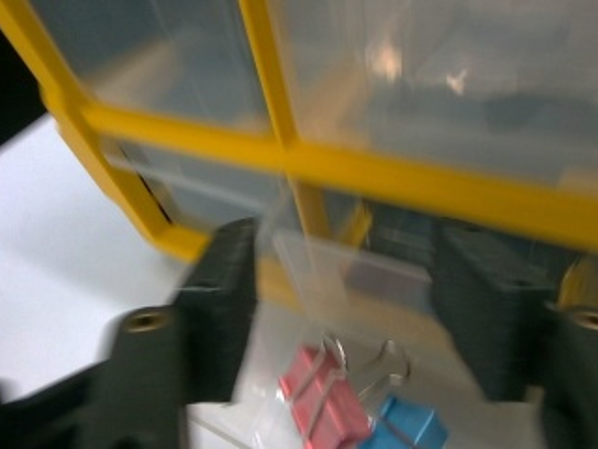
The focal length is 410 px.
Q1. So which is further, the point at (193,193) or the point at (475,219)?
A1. the point at (193,193)

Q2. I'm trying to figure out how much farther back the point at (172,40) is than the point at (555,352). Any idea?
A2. 0.080 meters

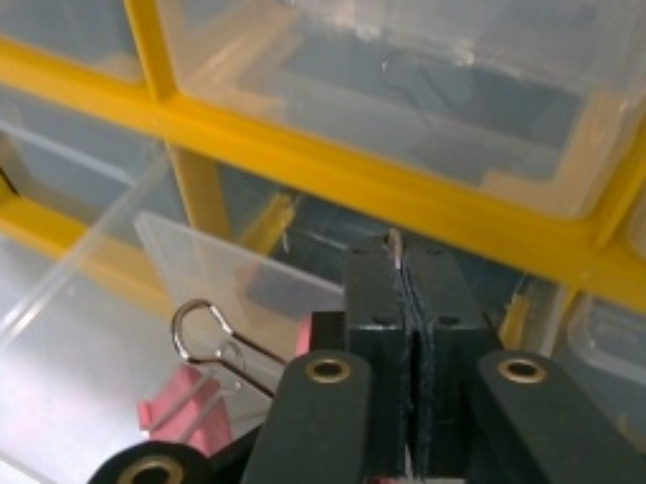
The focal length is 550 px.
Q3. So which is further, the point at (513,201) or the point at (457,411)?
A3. the point at (513,201)

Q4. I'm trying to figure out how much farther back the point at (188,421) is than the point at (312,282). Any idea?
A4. 0.048 meters

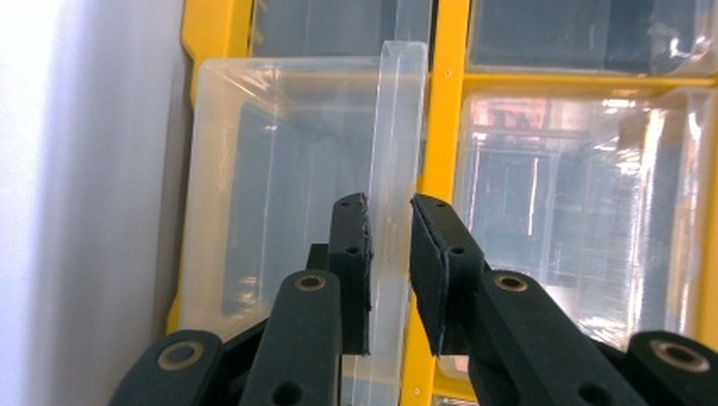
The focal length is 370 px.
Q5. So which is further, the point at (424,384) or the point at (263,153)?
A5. the point at (263,153)

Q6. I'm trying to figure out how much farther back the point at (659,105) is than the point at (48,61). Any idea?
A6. 0.025 meters

